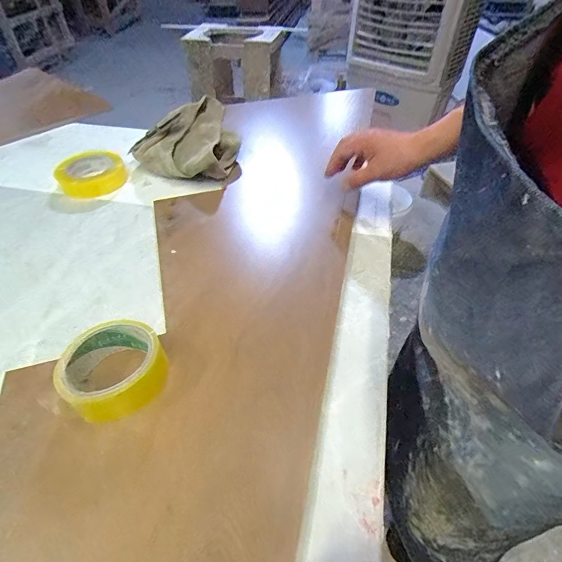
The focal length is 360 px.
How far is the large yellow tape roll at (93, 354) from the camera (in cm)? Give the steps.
Edges: (53, 371), (168, 371)
Actual size ≈ 11.7 cm
Size in the image = 168 − 53 = 115 px
Depth = focal length × actual size ÷ size in the image = 360 × 11.7 ÷ 115 = 36.6 cm
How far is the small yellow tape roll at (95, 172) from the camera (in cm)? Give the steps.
Edges: (57, 183), (125, 165)
Actual size ≈ 13.1 cm
Size in the image = √((125 − 57)² + (183 − 165)²) = 70 px
Depth = focal length × actual size ÷ size in the image = 360 × 13.1 ÷ 70 = 67.4 cm
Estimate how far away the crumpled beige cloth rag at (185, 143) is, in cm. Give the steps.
Edges: (129, 150), (239, 150)
Actual size ≈ 20.9 cm
Size in the image = 239 − 129 = 110 px
Depth = focal length × actual size ÷ size in the image = 360 × 20.9 ÷ 110 = 68.4 cm
